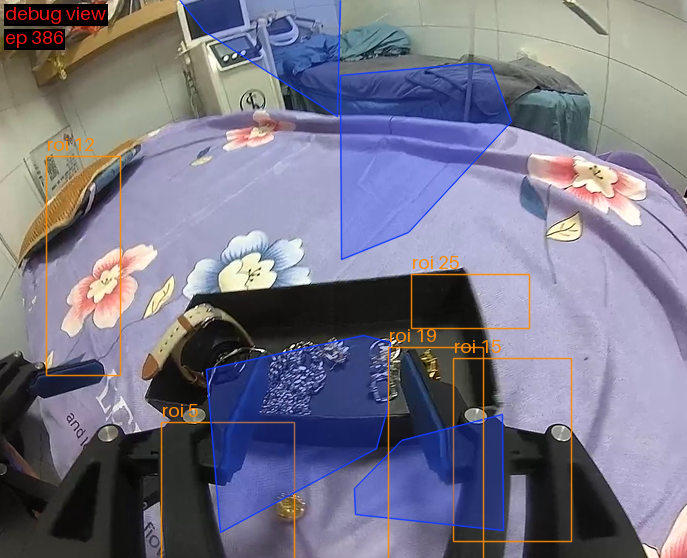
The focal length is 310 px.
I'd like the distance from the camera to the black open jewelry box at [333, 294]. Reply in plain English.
The distance from the camera to the black open jewelry box at [333, 294] comes out to 19.9cm.
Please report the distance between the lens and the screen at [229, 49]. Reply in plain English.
From the lens, the screen at [229, 49] is about 107.1cm away.
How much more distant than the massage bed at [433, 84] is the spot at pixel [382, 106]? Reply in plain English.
The camera's distance to the spot at pixel [382, 106] is greater than its distance to the massage bed at [433, 84] by 23.9cm.
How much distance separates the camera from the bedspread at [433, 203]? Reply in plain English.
Seen from the camera, the bedspread at [433, 203] lies at a depth of 31.1cm.
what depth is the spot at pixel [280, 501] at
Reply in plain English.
The spot at pixel [280, 501] appears at a camera distance of 13.2cm.
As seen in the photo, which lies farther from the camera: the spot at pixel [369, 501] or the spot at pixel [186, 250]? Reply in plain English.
Of the spot at pixel [369, 501] and the spot at pixel [186, 250], the more distant from the viewpoint is the spot at pixel [186, 250].
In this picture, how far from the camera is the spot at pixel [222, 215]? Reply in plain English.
The range from the camera to the spot at pixel [222, 215] is 37.8cm.
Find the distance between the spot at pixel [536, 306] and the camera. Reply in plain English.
The photo places the spot at pixel [536, 306] at a depth of 18.9cm.
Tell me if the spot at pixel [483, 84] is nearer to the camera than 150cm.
Yes.
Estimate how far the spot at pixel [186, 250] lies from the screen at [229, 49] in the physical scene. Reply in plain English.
The Euclidean distance from the screen at [229, 49] to the spot at pixel [186, 250] measures 132.6cm.
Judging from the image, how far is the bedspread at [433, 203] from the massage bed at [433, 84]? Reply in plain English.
From the bedspread at [433, 203] to the massage bed at [433, 84] it is 65.2cm.
